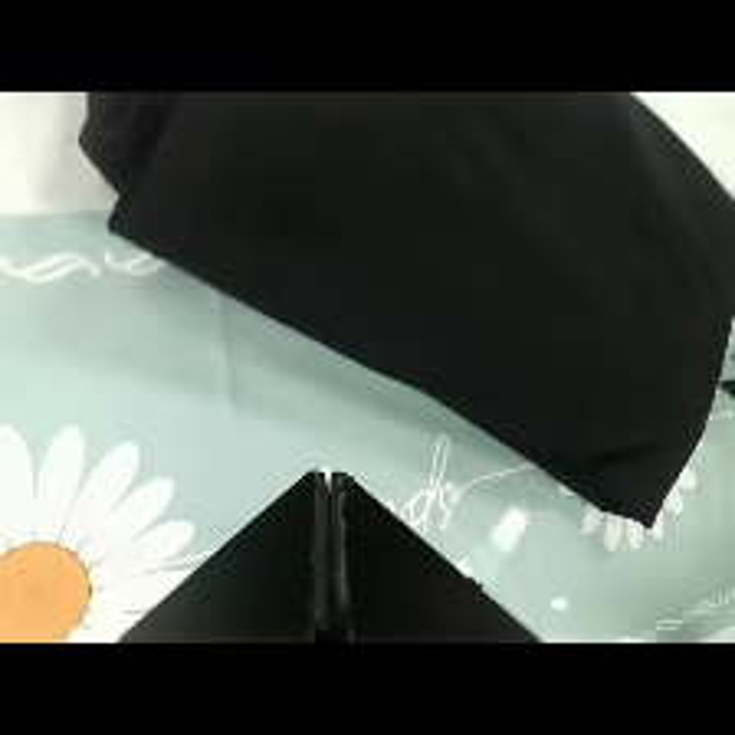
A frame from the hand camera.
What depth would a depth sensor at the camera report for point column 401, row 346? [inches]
13.5 inches
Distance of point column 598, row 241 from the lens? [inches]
15.6 inches
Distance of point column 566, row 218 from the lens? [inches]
15.1 inches
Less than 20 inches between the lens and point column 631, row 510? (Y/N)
Y
